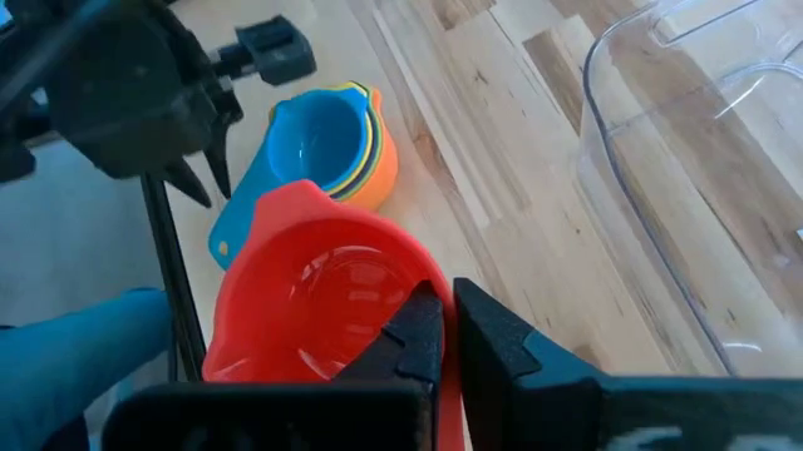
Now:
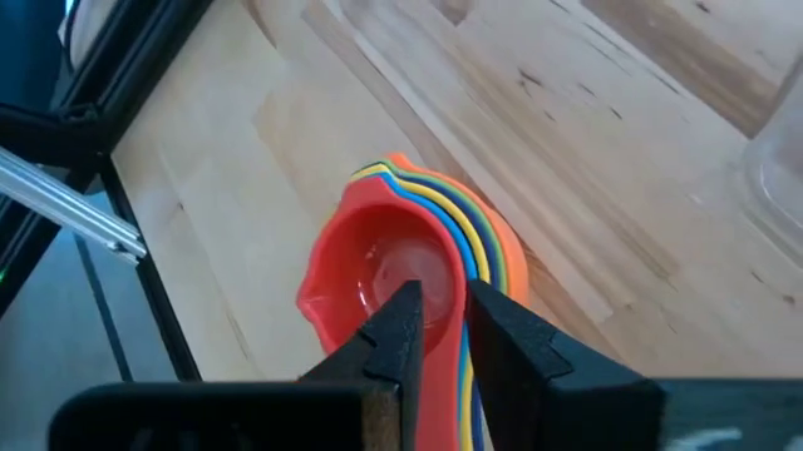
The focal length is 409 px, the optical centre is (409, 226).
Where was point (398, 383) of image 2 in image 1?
on the gripper
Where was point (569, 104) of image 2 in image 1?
[499, 99]
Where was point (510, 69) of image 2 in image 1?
[471, 67]
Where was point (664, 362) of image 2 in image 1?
[509, 255]
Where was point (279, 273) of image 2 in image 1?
hidden
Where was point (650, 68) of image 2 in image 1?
[547, 92]
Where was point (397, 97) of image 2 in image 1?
[393, 62]
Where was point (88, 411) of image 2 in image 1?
on the gripper
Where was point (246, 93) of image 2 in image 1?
hidden
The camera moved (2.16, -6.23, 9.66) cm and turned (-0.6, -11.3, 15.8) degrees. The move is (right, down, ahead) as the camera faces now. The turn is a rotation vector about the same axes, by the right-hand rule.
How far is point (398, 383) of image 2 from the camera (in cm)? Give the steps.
Match in image 1: it moves with the camera, so can't triangulate
Depth ≈ 5.7 cm
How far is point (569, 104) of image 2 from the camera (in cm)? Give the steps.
Match in image 1: (499, 99)
Lens distortion: small
Corrected for the turn = (499, 99) rotated by (0.6, 11.3, -15.8) degrees = (546, 55)
Parallax in y = 55 - 104 = -49 px
Pixels from centre = 55 - 226 = -171 px
Depth = (focal length * move down - pixels from centre * move ahead) / parallax = (409 * (-6.23) - (-171) * 9.66) / (-49) = (-2548.07 - (-1651.86)) / (-49) = -896.21 / (-49) = 18.3 cm
